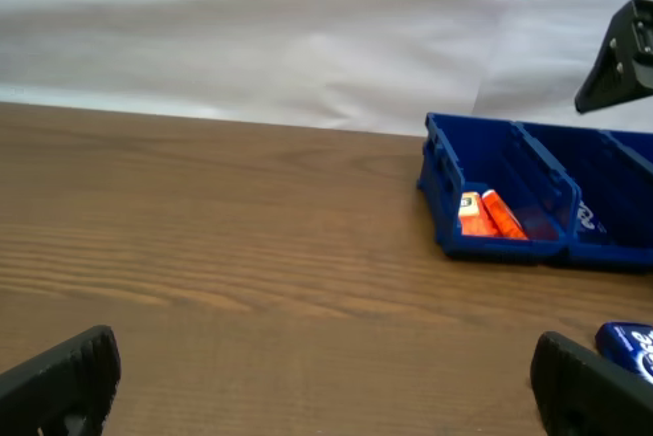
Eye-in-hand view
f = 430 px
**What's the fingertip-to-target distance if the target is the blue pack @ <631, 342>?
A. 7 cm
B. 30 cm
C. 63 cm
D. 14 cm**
B.

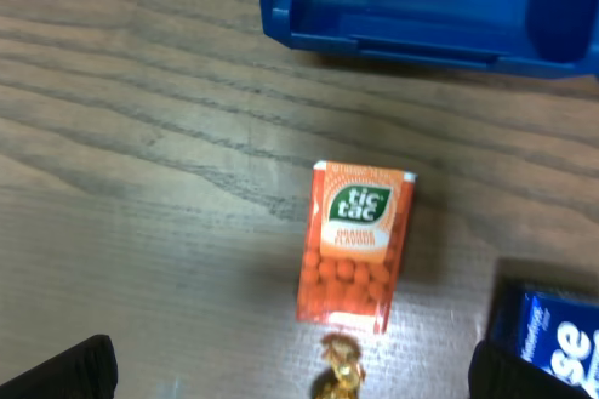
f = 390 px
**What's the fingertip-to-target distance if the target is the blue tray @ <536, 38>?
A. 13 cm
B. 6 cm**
A.

